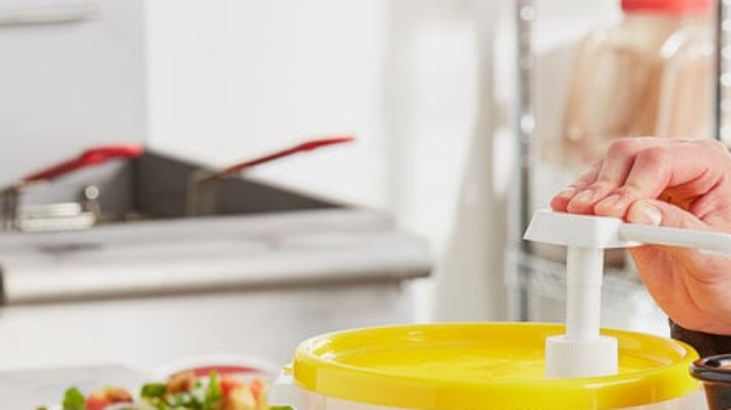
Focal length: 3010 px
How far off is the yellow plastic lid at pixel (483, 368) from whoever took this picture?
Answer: Around 1.415 m.
